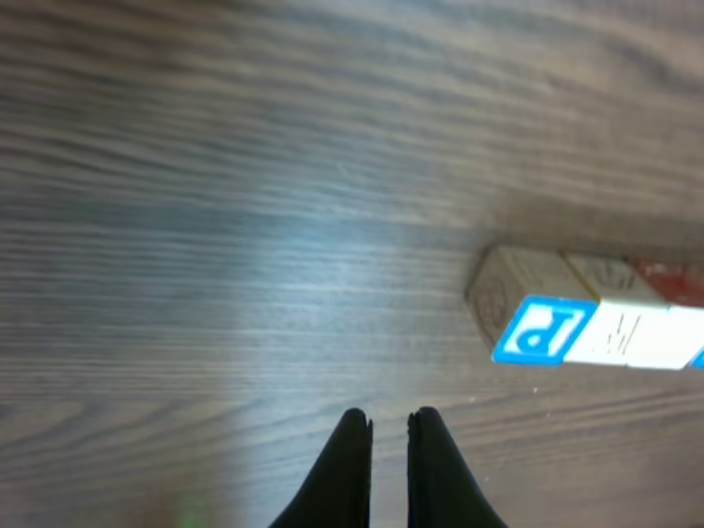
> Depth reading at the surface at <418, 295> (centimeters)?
roughly 18 cm
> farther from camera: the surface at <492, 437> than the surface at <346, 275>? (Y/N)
Y
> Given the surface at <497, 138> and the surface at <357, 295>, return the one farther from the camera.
the surface at <357, 295>
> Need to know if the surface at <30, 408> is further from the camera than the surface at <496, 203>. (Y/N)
Y
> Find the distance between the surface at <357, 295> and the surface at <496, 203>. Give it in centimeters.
roughly 6 cm
